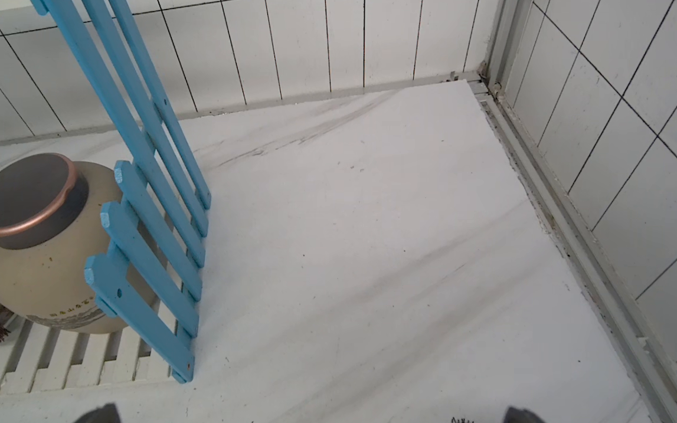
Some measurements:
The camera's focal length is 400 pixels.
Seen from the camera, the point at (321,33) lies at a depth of 55.3 centimetres.
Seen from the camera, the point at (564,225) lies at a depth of 46.8 centimetres.
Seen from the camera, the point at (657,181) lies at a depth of 38.0 centimetres.
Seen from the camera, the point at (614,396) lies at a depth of 32.9 centimetres.
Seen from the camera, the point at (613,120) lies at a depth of 42.2 centimetres.
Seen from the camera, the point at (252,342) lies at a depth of 36.7 centimetres.
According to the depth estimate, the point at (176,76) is 56.8 centimetres from the camera.
